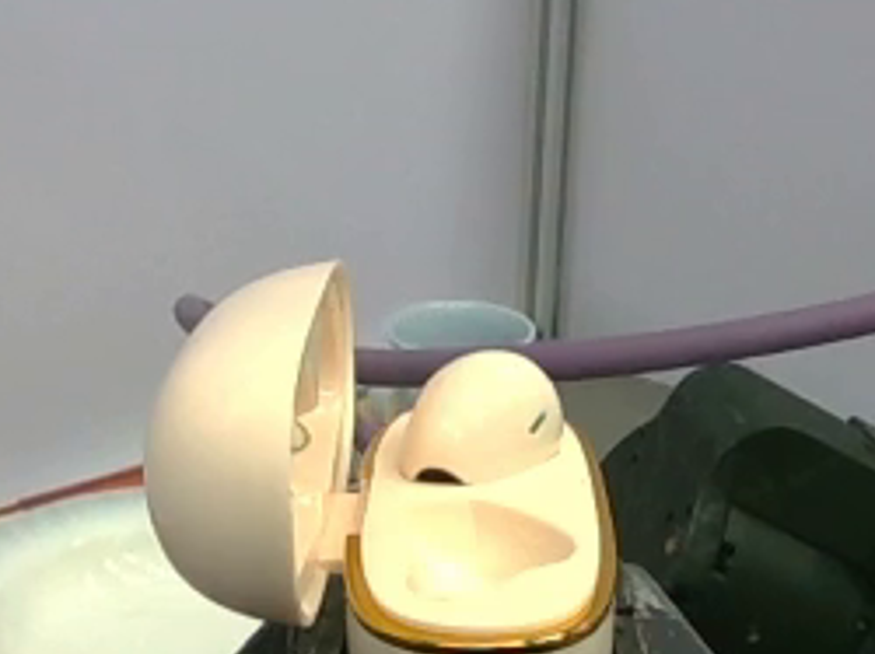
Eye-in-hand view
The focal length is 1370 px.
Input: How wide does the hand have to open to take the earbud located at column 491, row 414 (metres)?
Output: about 0.014 m
